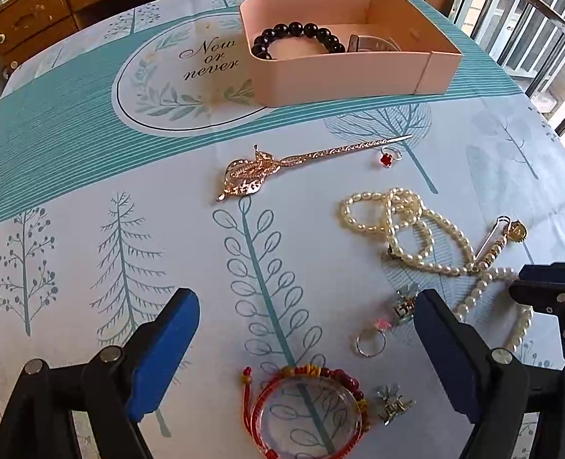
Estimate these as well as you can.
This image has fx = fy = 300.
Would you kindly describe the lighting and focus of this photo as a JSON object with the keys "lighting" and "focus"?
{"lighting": "bright and fairly even", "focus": "mostly sharp"}
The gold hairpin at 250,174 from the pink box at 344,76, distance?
Around 10.5 cm
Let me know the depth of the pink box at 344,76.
Around 20.5 cm
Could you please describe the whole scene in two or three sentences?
A table is covered with a pale cloth printed with leaves and branches, with a teal band across it. On it lie a rose-gold hair stick, a string of pearl-like beads, a red beaded bracelet and several small trinkets, and a pink box holding a black beaded bracelet stands at the back. Dark gripper fingers come in from the bottom of the view.
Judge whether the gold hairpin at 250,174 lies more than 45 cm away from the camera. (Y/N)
N
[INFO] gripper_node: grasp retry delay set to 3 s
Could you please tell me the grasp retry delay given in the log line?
3 s
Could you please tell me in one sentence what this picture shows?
Black gripper fingers reach over a patterned tablecloth scattered with jewellery and small accessories, with an open box at the far side.
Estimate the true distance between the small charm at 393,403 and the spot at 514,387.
Around 9.5 cm
